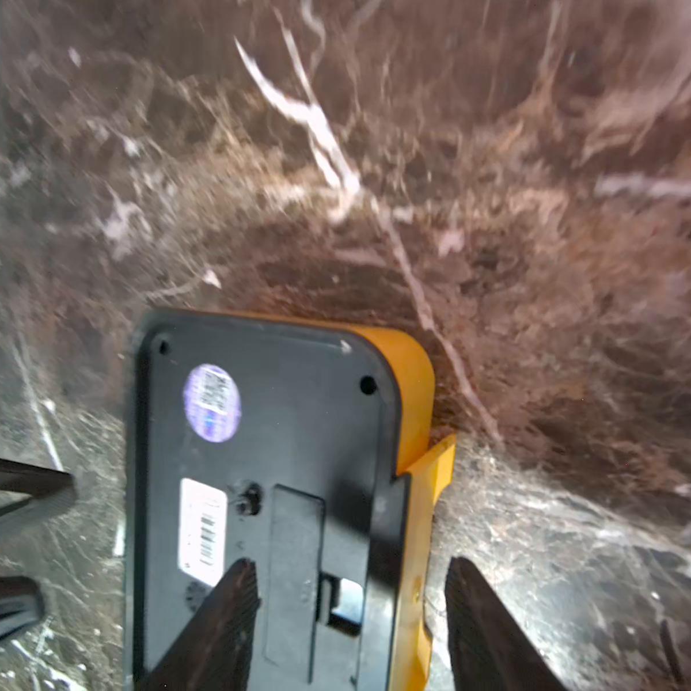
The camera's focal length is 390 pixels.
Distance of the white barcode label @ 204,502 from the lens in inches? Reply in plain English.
Relative to the camera, the white barcode label @ 204,502 sits at a depth of 5.0 inches.
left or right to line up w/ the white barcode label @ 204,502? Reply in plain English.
In the photo, the white barcode label @ 204,502 is found to the left of the gripper.
